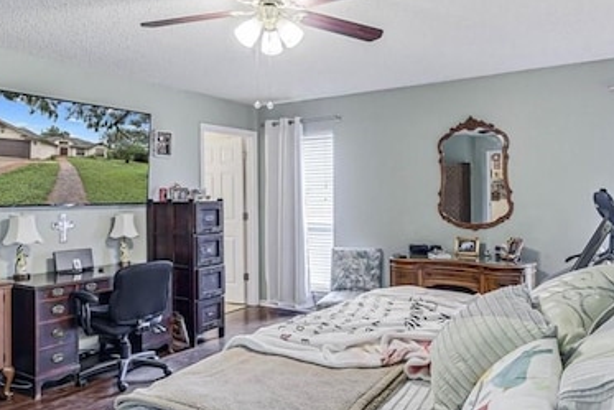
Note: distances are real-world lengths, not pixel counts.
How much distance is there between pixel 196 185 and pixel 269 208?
0.94m

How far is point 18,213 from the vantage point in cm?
427

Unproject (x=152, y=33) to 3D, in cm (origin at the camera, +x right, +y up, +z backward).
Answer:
(-106, 119, -368)

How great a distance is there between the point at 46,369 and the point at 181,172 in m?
2.42

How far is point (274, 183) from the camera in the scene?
20.2 feet

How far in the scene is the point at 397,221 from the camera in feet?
17.9

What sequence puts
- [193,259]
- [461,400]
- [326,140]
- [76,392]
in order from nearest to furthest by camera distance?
[461,400] → [76,392] → [193,259] → [326,140]

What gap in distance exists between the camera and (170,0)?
306cm

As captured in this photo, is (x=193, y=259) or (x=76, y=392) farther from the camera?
(x=193, y=259)

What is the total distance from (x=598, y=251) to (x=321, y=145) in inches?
125

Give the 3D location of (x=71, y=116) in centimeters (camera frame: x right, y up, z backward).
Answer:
(-196, 74, -449)

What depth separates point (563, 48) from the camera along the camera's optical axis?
3908 mm

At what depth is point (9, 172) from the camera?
4.14 meters

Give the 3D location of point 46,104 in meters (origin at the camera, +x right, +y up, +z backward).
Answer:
(-2.07, 0.80, -4.31)

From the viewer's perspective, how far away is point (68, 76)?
15.0ft

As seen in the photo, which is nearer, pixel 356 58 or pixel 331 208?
pixel 356 58

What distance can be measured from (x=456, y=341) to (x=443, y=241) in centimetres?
366

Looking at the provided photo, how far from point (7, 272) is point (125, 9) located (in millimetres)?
2361

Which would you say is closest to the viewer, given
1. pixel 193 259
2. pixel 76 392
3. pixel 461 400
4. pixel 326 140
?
pixel 461 400

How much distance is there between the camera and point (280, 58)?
4338mm

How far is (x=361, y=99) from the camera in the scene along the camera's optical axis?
5.67m

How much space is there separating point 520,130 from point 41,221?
426cm
